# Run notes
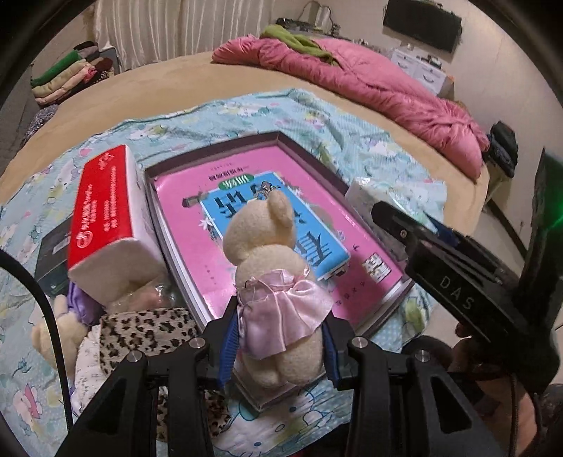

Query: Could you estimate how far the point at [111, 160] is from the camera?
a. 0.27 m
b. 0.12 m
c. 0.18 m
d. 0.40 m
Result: c
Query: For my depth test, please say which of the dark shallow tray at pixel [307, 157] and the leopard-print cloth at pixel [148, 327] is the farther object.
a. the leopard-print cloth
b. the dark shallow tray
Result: b
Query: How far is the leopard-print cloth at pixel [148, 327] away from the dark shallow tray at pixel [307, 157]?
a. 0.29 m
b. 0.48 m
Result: a
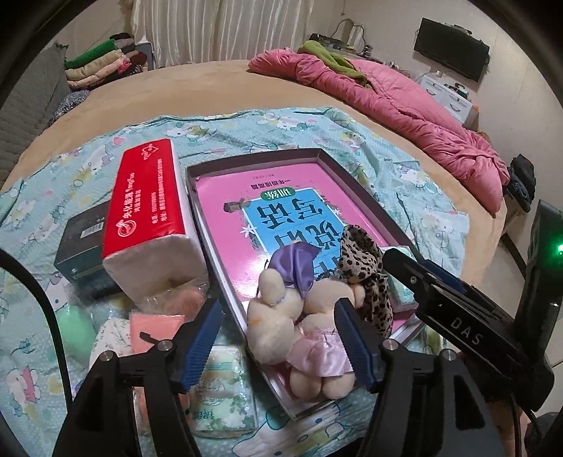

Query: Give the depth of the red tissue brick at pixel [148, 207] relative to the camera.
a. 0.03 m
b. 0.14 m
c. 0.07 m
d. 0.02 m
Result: b
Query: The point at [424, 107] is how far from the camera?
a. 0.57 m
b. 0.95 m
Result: a
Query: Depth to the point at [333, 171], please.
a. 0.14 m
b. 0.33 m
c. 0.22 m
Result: b
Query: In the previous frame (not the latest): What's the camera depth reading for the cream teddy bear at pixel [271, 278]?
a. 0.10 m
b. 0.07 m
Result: a
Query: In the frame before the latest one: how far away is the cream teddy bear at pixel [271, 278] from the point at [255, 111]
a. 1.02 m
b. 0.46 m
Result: b
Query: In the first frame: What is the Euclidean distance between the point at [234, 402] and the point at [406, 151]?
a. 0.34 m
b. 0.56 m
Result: b
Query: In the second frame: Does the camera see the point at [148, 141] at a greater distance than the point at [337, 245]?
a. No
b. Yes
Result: b
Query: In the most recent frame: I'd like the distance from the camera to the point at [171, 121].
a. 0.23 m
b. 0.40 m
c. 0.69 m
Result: b
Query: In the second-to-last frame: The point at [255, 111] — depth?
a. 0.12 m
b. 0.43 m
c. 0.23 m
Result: b
